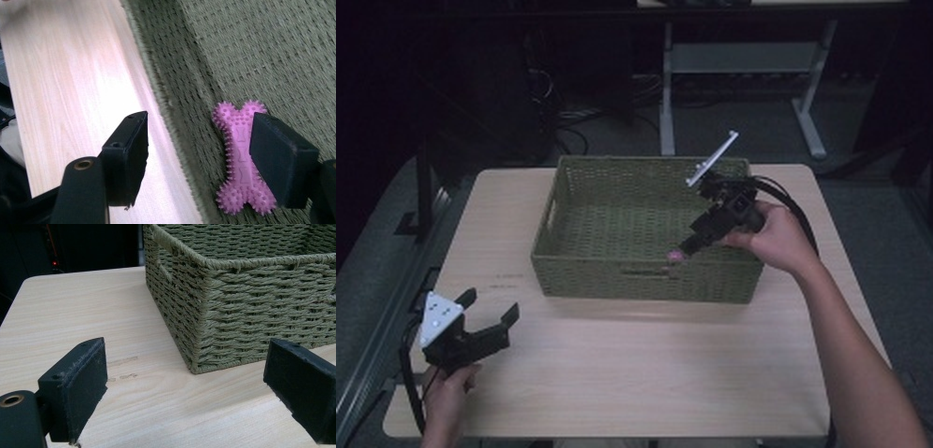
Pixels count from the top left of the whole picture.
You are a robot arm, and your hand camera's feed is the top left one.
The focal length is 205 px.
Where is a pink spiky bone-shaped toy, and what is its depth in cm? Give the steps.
Pixel: (240, 161)
Endpoints: (239, 109), (246, 203)
Size in pixels = sqrt((246 - 239)^2 + (203 - 109)^2) = 94 px
Physical size: about 9.3 cm
Distance = focal length * physical size / size in pixels = 205 * 9.3 / 94 = 20.3 cm
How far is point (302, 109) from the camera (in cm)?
23.3
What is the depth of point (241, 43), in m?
0.26
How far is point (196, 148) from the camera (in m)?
0.24
